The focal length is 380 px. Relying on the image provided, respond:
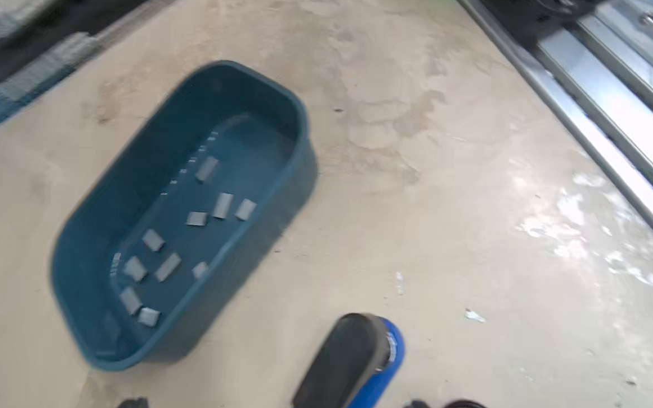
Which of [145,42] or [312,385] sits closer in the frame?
[312,385]

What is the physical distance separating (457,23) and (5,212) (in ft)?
1.952

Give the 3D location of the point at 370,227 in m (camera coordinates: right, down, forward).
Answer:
(0.031, 0.017, 0.303)

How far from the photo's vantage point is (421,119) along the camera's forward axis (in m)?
0.329

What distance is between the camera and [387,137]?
33.2 centimetres

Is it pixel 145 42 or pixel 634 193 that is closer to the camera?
pixel 634 193

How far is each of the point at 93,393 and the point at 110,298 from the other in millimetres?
80

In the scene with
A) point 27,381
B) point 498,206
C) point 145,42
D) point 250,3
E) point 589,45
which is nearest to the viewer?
point 498,206

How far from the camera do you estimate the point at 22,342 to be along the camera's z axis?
364 mm

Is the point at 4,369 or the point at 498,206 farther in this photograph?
the point at 4,369

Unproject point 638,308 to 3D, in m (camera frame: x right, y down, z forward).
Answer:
(0.172, 0.055, 0.240)

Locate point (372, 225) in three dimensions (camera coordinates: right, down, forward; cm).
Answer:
(3.3, 1.5, 30.4)

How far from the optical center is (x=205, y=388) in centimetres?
28.8

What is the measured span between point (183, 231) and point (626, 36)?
382 millimetres

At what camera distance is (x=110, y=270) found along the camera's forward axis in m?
0.351

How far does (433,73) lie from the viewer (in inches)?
13.54

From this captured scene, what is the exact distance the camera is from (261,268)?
31.7 centimetres

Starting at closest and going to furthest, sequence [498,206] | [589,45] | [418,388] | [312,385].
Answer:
[312,385], [418,388], [498,206], [589,45]

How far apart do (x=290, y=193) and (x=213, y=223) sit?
10.1 centimetres

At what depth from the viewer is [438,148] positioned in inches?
12.37

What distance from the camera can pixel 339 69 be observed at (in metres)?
0.379

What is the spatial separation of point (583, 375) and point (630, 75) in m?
0.197

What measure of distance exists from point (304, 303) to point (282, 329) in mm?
25
